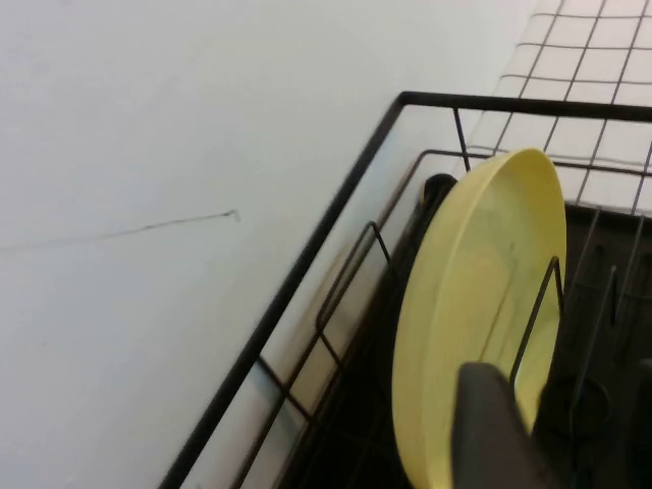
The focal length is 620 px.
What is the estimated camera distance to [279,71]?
1.136ft

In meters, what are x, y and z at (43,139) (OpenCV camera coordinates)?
(-0.107, -0.042, 0.235)

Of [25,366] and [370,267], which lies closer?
[25,366]

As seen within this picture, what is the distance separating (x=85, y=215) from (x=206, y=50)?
0.097 m

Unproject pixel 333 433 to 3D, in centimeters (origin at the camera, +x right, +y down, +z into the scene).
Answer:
(0.4, 14.1, 47.7)

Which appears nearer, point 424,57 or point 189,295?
point 189,295

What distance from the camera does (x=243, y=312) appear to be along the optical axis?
1.215 feet

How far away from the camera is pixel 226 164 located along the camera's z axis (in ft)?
1.074

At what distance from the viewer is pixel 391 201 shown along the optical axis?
1.688ft

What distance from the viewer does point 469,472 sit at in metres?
0.080

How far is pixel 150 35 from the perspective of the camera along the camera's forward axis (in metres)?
0.265

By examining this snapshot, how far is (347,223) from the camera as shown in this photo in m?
0.460

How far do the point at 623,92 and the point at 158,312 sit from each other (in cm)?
49.5

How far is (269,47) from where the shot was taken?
33.4 cm

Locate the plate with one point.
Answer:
(479, 316)

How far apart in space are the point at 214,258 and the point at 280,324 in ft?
0.310

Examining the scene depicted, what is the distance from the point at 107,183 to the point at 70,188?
0.018 m
